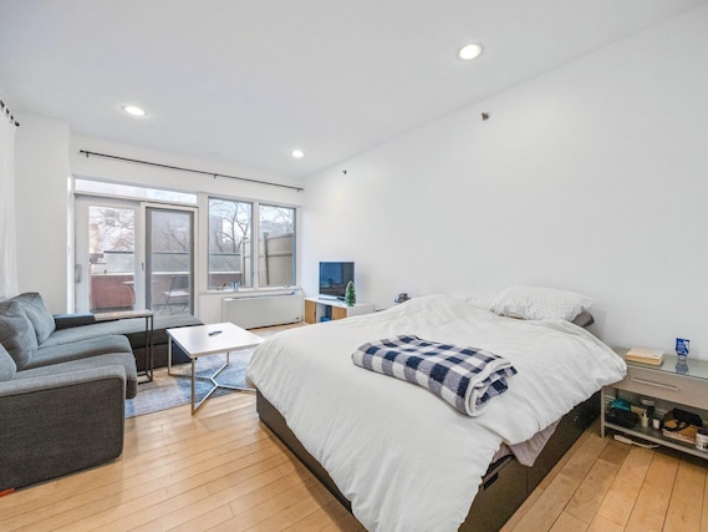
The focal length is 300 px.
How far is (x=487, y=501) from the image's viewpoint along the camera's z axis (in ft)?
3.81

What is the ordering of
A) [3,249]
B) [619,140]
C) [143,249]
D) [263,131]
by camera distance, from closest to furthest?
[619,140]
[3,249]
[263,131]
[143,249]

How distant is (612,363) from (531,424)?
108cm

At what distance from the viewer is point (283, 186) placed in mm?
5619

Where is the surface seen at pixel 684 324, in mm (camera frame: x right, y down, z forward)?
(2211, 389, 1923)

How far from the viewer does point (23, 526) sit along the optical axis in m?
1.38

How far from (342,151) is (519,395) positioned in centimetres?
401

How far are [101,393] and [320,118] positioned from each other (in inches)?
123

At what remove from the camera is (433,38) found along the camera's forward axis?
2.14m

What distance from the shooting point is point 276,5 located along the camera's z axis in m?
1.91

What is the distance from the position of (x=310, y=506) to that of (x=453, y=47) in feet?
10.1

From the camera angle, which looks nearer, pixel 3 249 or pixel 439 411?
pixel 439 411

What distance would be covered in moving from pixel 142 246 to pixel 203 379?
101 inches

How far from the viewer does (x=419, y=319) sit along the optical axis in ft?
8.10

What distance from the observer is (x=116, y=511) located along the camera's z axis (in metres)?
1.46

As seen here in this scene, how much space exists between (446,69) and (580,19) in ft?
3.02

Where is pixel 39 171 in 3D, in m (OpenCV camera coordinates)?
(-3.42, -1.03, 3.41)

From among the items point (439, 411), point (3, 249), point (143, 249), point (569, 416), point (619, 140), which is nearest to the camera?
point (439, 411)

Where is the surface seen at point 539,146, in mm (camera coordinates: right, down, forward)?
(1657, -1064, 2616)

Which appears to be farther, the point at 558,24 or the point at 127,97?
the point at 127,97

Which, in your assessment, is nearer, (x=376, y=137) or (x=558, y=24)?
(x=558, y=24)

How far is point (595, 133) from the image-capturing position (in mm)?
2298

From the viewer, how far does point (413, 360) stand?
4.33ft
